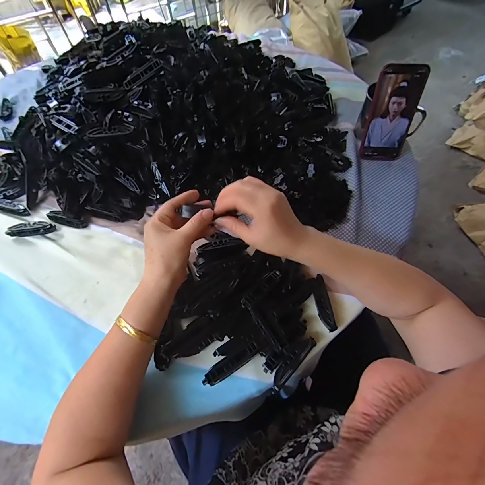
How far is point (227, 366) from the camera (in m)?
0.322
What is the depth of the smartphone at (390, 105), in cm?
47.9
